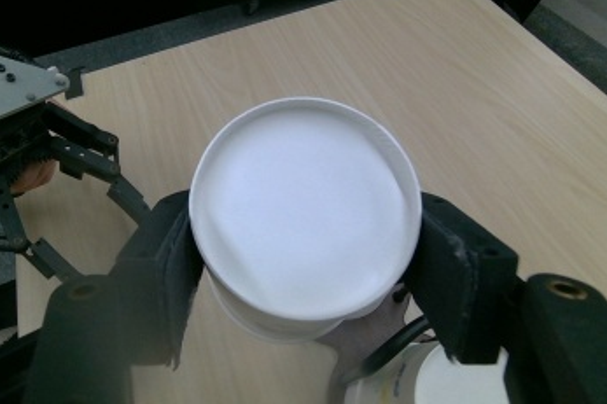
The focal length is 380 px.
Give me the range from the camera to the white paper cup at (306,200). Give it in centimeters. A rough figure will do. The depth is 9cm.
For a 2cm opening, is the white paper cup at (306,200) narrow enough? Nope.
